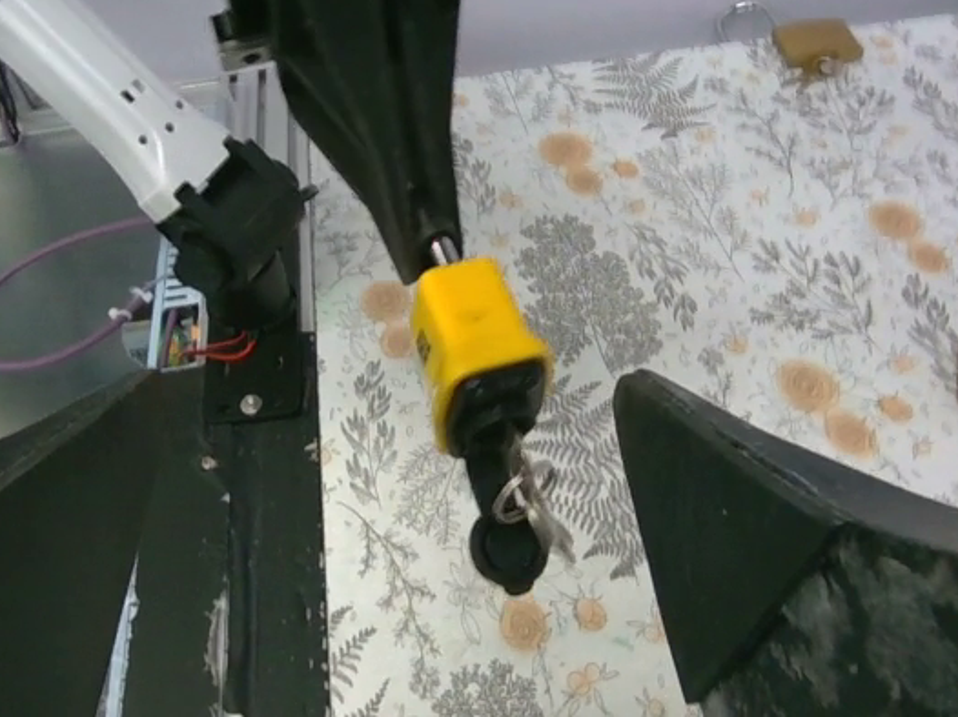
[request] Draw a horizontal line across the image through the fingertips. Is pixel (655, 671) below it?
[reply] Yes.
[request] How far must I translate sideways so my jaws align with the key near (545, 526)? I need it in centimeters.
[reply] 4.1 cm to the right, approximately.
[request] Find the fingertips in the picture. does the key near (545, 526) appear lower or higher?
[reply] In the picture, the key near (545, 526) appears lower than the fingertips.
